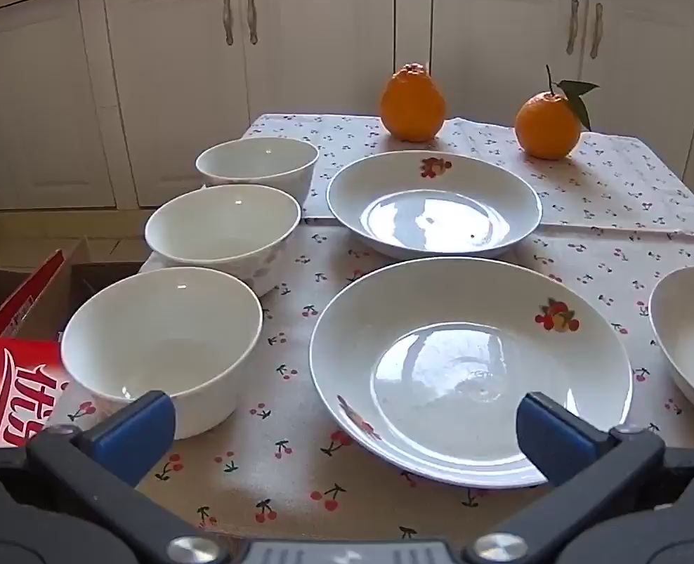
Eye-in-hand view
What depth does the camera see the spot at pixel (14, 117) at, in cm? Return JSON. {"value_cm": 132.5}
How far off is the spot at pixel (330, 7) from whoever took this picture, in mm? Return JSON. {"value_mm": 1118}
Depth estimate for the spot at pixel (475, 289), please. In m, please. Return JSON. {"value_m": 0.346}
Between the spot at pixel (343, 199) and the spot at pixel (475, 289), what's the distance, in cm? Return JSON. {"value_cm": 15.8}
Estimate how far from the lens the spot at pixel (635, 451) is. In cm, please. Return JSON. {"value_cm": 7.9}
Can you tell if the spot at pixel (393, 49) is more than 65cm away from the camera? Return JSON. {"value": true}
